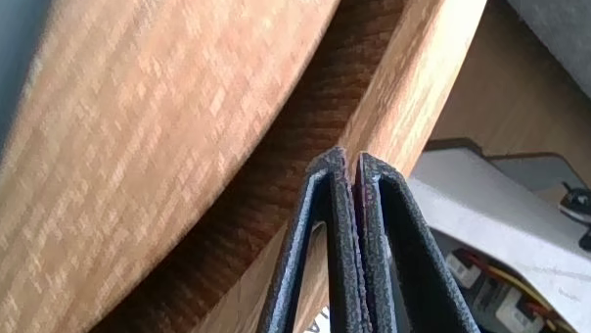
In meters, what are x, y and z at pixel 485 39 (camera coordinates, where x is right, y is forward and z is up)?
(0.254, 0.865, 0.169)

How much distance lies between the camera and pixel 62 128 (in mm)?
99

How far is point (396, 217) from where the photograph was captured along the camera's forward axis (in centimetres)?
10.5

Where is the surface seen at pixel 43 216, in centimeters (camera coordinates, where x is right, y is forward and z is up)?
(-4.0, 10.0, -0.8)

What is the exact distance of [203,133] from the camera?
0.363 ft

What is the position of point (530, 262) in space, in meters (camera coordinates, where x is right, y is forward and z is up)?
(0.228, 0.618, -0.094)

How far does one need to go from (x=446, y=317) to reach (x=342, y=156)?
0.037 metres

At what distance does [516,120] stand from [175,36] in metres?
0.863

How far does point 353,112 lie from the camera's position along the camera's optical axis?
131mm

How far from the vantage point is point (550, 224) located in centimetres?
63.1

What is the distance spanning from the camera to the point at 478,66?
0.867 metres

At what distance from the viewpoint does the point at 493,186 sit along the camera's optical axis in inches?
23.74

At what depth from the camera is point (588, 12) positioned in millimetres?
731

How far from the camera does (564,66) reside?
2.795 ft
